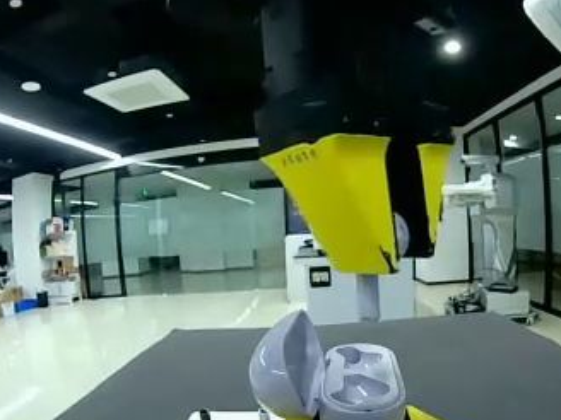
What distance is the surface at (151, 291) from the camera at?
=> Around 4.92 meters.
What distance is the surface at (195, 55) from the camera at?
=> Around 3.08 meters.
What distance is the small rounded lilac-grey earbud case at (337, 395) from the camera at?
=> Around 0.09 meters.
What distance is the surface at (481, 36) from the camera at?
=> Around 2.43 meters.
What distance is the surface at (106, 75) from the camera at?
=> Around 2.92 meters.
What distance is the surface at (271, 367) from the camera at?
=> Around 0.10 meters.
Which of the two, the surface at (271, 193) or the surface at (183, 52), is further from the camera?
=> The surface at (271, 193).
